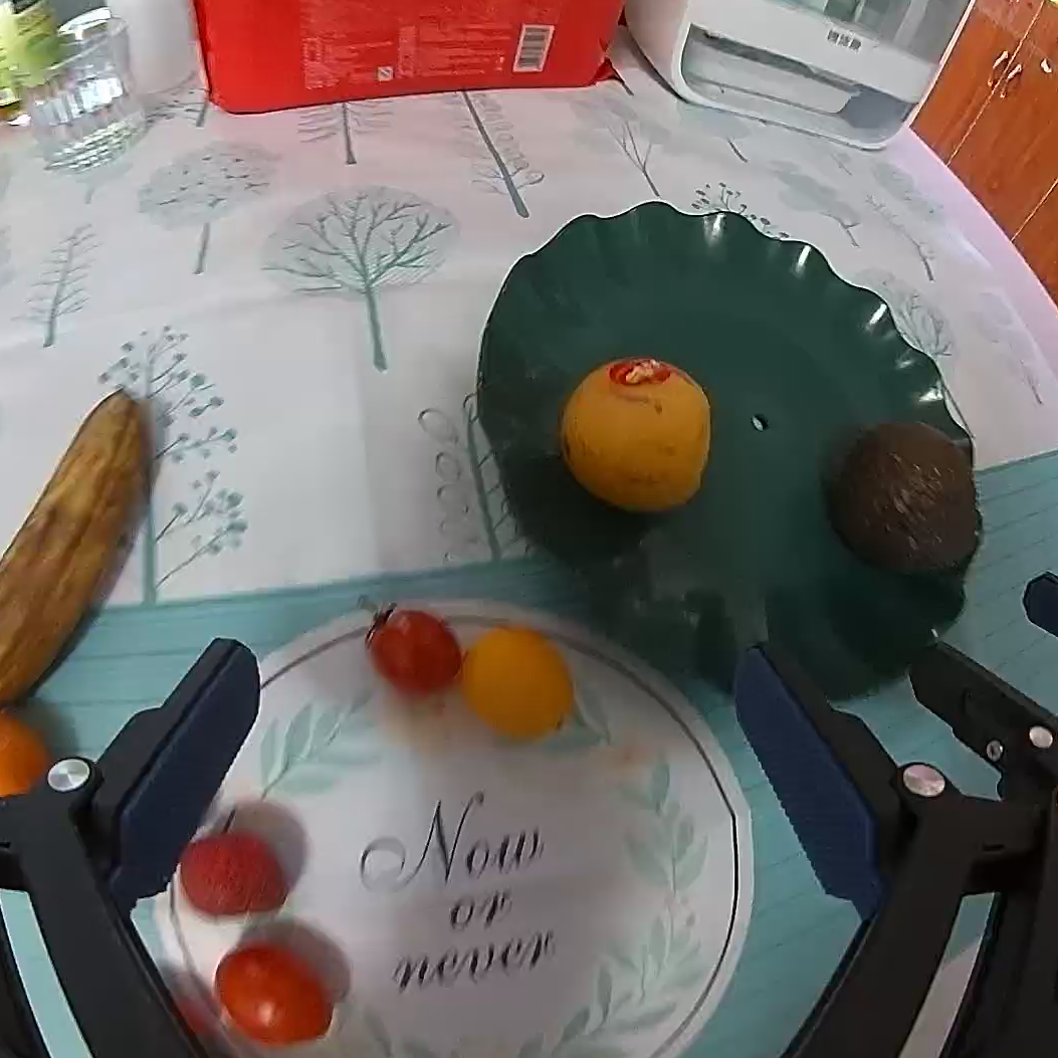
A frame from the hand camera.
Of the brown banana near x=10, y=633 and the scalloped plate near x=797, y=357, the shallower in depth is the brown banana.
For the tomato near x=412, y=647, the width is 3 cm.
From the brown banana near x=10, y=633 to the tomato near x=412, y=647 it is 14 cm.
